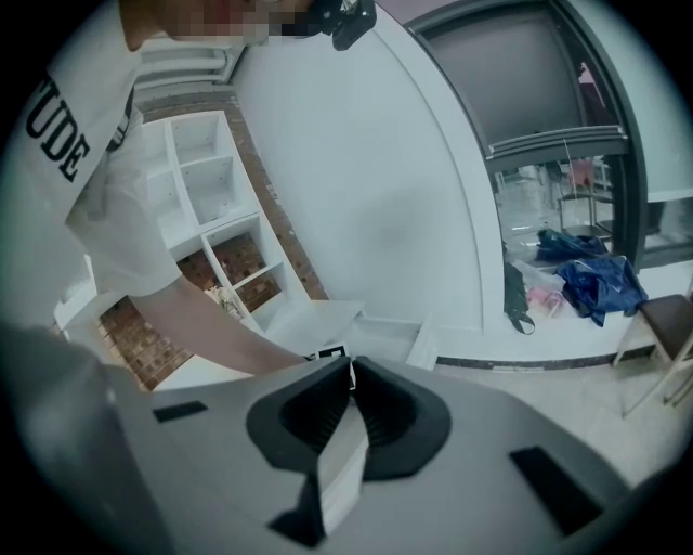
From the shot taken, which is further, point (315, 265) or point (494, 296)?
point (315, 265)

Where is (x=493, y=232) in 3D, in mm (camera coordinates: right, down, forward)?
(521, -160, 474)

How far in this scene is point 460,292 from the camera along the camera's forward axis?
26.33 inches

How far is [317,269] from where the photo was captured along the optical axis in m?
1.217

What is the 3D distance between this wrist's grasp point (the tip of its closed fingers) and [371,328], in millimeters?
510

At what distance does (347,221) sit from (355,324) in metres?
0.524

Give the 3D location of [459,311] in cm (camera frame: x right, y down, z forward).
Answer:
(54.2, 17.5, 71.4)

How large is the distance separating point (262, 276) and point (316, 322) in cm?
54.2

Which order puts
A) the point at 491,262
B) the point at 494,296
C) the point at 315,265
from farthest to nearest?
the point at 315,265 > the point at 494,296 > the point at 491,262

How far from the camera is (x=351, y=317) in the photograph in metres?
0.593

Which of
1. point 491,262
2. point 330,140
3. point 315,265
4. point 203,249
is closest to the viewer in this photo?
point 491,262

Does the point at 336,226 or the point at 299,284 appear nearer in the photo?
the point at 299,284

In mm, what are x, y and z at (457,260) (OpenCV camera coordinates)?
(450, -66, 614)

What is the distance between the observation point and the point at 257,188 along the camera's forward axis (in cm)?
96.3

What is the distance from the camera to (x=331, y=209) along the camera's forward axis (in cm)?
85.1

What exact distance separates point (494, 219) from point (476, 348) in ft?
2.288

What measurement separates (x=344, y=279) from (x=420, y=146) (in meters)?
0.834

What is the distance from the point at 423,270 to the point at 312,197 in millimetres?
728

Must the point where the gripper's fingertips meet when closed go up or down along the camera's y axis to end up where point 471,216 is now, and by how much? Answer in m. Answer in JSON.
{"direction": "up", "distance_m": 0.272}

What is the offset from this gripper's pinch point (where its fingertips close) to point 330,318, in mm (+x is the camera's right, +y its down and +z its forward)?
(-70, 112, 526)

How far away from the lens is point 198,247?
61.6 cm

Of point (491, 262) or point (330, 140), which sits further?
point (330, 140)

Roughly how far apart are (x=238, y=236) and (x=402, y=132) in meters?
0.987

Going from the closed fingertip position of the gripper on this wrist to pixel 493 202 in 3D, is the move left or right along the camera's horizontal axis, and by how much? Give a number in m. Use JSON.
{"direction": "right", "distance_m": 0.500}

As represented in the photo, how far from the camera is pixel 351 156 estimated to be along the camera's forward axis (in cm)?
63.6

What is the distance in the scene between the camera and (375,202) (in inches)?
27.33

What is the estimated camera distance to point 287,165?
2.821ft
